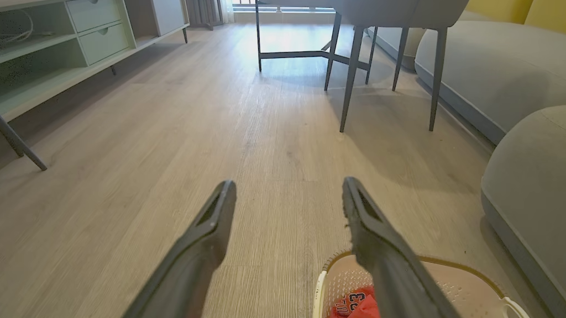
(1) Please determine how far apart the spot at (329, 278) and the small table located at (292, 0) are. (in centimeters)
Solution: 142.3 cm
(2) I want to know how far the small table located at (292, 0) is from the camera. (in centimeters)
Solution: 141.4 cm
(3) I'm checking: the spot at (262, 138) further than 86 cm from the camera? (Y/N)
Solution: Y
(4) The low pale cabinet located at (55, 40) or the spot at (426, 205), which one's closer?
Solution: The spot at (426, 205)
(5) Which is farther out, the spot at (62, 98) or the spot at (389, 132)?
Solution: The spot at (62, 98)
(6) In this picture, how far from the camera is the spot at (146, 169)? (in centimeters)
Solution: 97.8 cm
